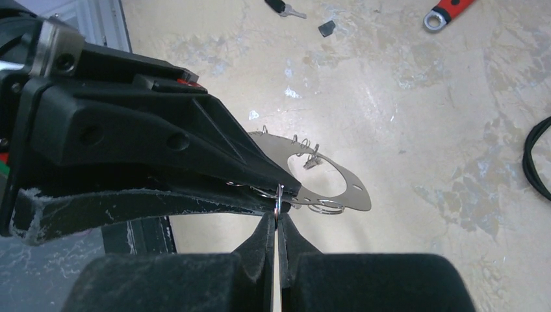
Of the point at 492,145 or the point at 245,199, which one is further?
the point at 492,145

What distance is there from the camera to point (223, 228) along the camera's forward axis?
0.429 metres

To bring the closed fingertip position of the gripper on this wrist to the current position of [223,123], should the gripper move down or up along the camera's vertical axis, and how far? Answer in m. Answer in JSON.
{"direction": "up", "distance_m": 0.048}

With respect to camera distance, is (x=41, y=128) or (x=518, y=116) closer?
(x=41, y=128)

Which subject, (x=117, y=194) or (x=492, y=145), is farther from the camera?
(x=492, y=145)

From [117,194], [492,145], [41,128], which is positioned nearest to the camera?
[41,128]

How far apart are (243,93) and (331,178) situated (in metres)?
0.201

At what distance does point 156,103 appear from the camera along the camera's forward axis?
0.120 m

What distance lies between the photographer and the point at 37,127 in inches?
3.35

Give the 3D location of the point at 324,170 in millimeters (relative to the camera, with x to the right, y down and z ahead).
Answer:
(65, 16, 423)

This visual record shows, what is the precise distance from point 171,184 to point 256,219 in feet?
0.997

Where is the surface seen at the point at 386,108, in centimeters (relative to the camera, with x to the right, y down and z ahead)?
(16.0, -7.8, 42.8)

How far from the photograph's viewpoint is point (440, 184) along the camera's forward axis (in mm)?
393

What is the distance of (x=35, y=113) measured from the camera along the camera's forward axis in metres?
0.085

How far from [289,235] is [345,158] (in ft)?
1.094

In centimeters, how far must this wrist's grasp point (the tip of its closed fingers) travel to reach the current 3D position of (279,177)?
1.9

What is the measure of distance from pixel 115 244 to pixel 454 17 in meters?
0.640

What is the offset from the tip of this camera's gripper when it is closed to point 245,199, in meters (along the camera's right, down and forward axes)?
(-0.017, -0.005, 0.005)

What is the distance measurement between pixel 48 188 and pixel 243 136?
0.098 metres

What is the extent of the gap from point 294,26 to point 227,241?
0.371 metres

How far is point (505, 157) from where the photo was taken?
1.272 ft

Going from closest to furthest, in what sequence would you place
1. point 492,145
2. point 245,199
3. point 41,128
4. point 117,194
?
point 41,128 < point 117,194 < point 245,199 < point 492,145

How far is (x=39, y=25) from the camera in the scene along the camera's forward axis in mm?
86

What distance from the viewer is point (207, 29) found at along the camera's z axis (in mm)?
510

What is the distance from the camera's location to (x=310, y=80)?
45.6 cm

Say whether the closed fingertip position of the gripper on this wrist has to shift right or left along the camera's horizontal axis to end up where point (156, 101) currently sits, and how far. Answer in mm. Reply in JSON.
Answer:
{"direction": "left", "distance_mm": 51}

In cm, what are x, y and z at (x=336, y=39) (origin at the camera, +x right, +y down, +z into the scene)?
(9.2, -19.9, 46.5)
